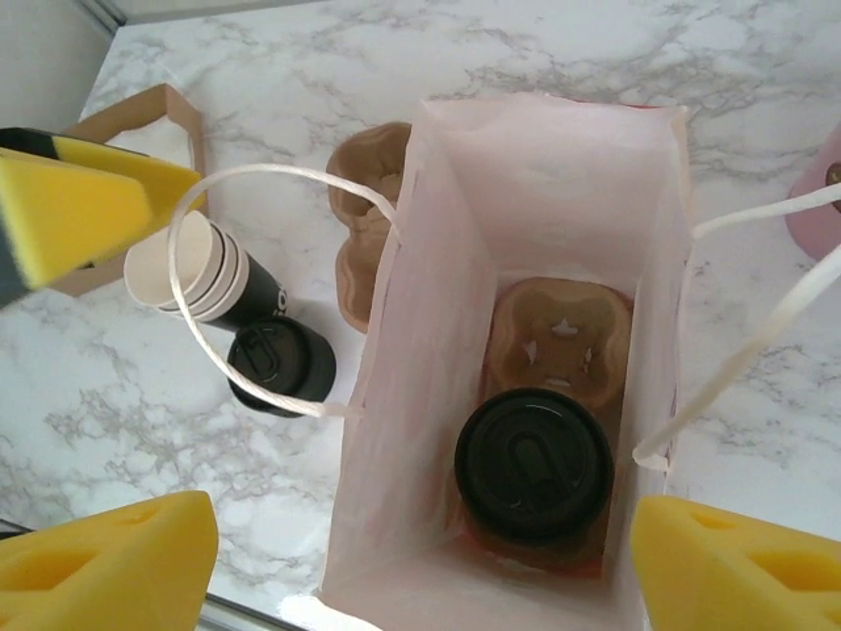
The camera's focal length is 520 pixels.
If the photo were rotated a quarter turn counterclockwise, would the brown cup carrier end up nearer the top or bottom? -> top
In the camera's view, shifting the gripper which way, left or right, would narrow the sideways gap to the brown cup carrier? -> right
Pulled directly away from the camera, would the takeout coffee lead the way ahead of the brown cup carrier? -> no
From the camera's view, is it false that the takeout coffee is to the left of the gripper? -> yes
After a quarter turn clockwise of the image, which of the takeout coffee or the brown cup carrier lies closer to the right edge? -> the brown cup carrier
